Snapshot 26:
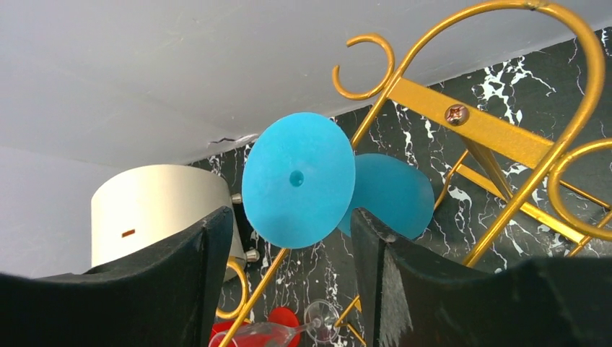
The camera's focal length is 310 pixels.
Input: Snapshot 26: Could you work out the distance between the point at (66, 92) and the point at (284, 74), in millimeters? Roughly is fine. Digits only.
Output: 353
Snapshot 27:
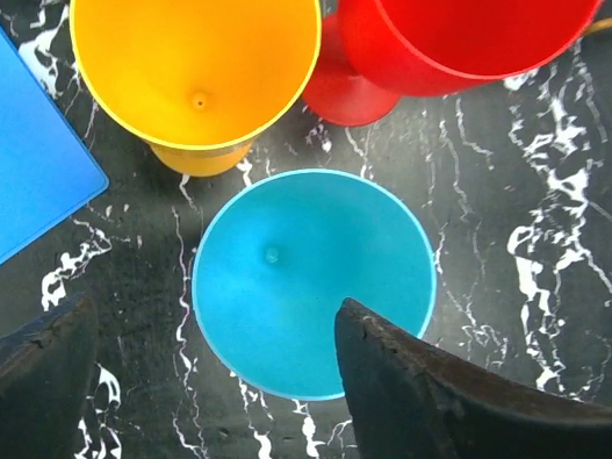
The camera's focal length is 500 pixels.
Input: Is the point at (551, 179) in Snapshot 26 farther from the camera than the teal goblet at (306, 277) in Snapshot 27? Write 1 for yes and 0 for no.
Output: 0
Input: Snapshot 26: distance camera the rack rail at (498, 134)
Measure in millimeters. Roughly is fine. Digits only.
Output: 120
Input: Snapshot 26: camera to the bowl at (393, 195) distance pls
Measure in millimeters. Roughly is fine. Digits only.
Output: 225
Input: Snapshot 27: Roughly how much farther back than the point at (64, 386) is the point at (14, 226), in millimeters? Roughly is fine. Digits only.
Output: 193
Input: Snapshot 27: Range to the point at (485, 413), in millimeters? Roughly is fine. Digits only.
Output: 70
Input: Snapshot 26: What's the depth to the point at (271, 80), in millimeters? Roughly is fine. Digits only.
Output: 482
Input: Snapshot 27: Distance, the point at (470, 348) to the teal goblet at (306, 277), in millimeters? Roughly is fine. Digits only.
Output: 161
